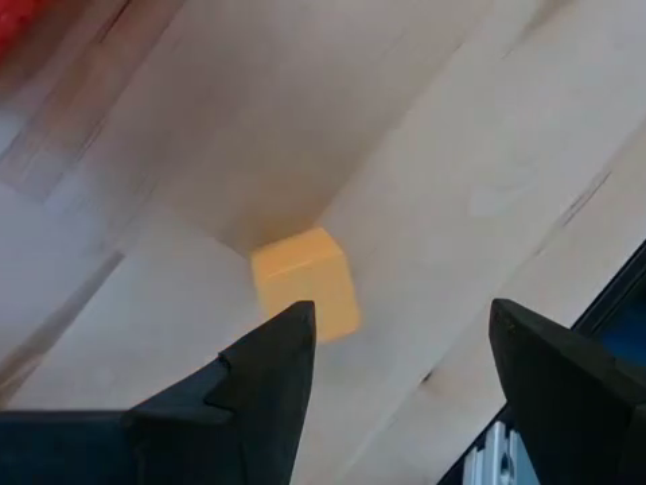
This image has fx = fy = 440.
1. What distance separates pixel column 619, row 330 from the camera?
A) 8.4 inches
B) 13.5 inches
A)
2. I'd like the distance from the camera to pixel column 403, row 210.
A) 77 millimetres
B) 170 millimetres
B)
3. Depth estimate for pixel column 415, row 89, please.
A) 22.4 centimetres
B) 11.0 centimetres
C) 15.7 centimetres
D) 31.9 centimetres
C)
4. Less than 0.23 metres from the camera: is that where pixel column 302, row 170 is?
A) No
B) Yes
B)
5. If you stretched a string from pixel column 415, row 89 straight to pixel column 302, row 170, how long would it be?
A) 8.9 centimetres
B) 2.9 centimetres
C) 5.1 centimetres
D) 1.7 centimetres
C)
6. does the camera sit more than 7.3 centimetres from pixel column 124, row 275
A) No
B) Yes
B)
